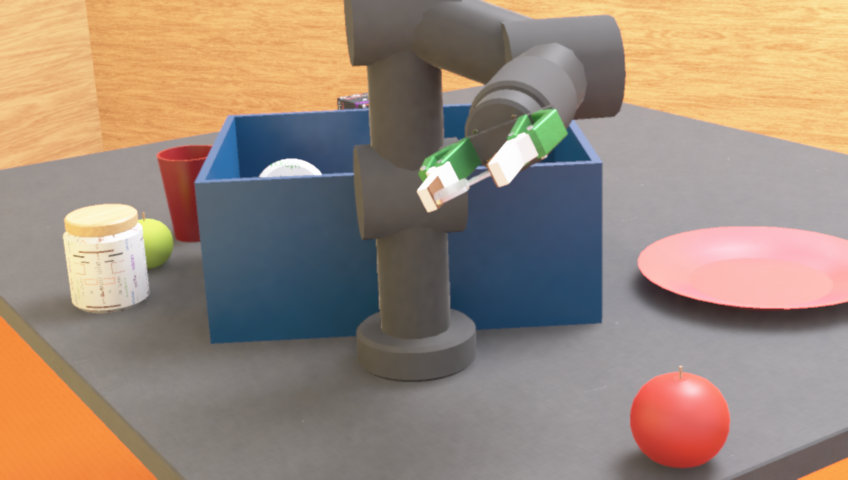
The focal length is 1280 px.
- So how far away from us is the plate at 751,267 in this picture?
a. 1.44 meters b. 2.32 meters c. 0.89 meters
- a.
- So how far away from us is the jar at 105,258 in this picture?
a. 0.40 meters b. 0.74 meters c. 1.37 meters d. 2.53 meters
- c.
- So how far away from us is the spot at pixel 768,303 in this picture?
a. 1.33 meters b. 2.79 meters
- a.
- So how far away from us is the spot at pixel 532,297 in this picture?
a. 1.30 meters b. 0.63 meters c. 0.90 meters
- a.
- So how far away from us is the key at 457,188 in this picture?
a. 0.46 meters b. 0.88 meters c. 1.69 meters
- b.
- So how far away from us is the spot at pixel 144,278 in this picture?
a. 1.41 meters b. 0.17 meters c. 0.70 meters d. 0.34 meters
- a.
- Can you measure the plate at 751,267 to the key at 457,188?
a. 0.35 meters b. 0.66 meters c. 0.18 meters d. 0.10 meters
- b.
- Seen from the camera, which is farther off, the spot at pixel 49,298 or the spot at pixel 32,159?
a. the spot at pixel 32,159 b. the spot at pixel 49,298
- a.
